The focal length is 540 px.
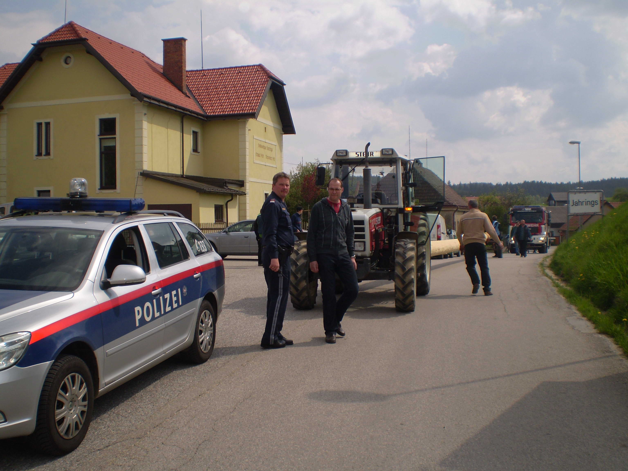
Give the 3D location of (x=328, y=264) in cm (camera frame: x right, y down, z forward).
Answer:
(18, 36, 683)

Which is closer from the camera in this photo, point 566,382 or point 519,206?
point 566,382

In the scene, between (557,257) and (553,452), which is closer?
(553,452)

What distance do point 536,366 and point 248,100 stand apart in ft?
82.3

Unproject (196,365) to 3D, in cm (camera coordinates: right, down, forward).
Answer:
(-125, 139, 576)

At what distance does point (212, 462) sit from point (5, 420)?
126 centimetres

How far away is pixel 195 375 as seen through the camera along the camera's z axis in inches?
213

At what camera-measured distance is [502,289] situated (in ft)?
38.7

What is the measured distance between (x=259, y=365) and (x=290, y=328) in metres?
1.99

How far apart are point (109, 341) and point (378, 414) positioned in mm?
2171

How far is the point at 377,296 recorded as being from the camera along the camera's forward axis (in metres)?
10.7

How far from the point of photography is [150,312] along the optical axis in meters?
4.71

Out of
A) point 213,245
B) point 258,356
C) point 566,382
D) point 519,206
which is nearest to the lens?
point 566,382

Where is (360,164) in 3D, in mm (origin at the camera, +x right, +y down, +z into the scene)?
(881, -1342, 10133)

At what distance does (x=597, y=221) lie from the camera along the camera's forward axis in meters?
18.9

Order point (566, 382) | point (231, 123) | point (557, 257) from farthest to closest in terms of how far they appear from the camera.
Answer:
point (231, 123) > point (557, 257) > point (566, 382)

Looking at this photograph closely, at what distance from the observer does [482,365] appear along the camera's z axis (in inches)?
224

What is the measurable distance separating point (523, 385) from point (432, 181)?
253 inches

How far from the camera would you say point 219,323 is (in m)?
8.09

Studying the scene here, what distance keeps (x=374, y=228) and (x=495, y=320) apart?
251 cm

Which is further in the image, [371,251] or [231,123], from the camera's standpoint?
[231,123]

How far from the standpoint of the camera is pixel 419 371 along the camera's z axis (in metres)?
5.48

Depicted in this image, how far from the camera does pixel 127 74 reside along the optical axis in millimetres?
24234
